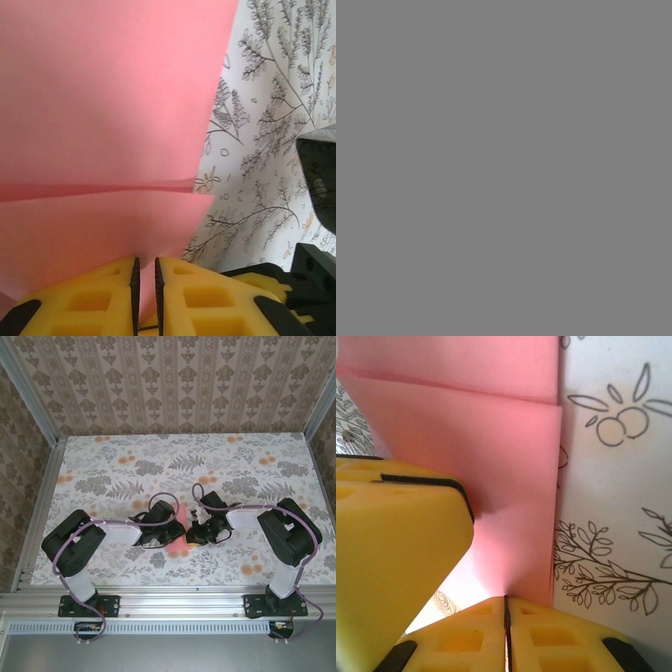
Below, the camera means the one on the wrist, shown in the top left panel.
[INFO] required vertical TCP shift to the paper near (70, 105), wrist frame: up: 2.3 in
[INFO] end effector lateral offset to the paper near (70, 105): left: 0.7 in
[INFO] the paper near (70, 105) z-depth: 2.5 in
